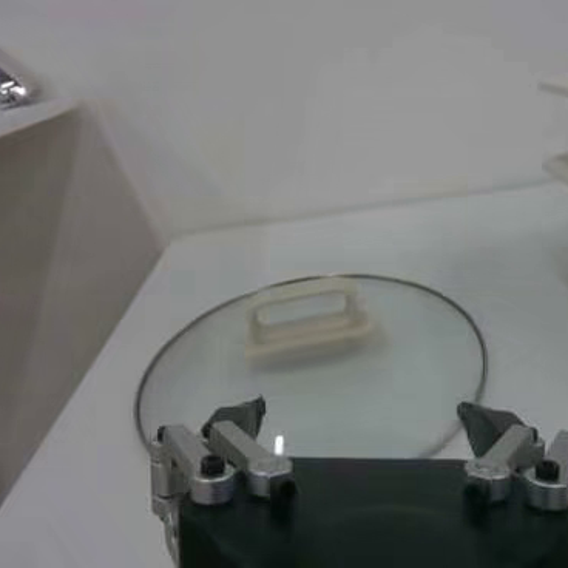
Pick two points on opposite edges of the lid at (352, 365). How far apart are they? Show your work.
True size ≈ 28.1 cm
Edge pixels: (152, 362), (485, 368)
Apparent size = √((485 − 152)² + (368 − 362)²) = 333 px
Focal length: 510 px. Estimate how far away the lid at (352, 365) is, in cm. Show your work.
Depth = focal length × true size / apparent size = 510 × 28.1 / 333 = 43.0 cm
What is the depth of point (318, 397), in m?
0.380
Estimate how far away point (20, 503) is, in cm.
32.6
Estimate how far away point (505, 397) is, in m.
0.357
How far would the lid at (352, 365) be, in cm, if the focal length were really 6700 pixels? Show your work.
Depth = focal length × true size / apparent size = 6700 × 28.1 / 333 = 565.4 cm
